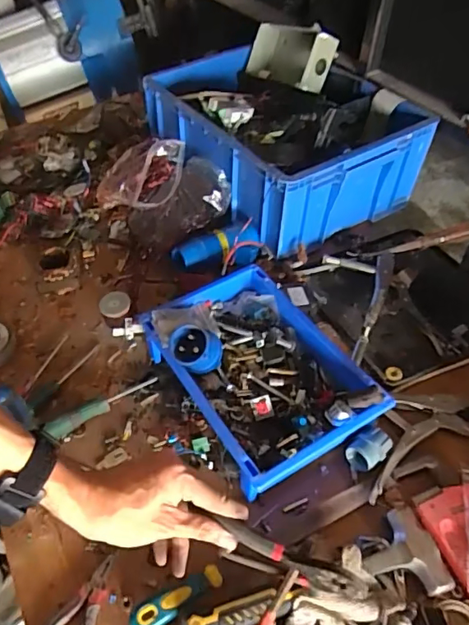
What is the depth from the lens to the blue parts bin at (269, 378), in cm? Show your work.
Opposite edges: (205, 285), (323, 456)
True size parallel to the image plane ≈ 29.2 cm
Size in pixels = √((323 − 205)² + (456 − 285)²) = 208 px
Focal length ≈ 510 px
Distance from the camera = focal length × true size / size in pixels = 510 × 29.2 / 208 = 71.6 cm
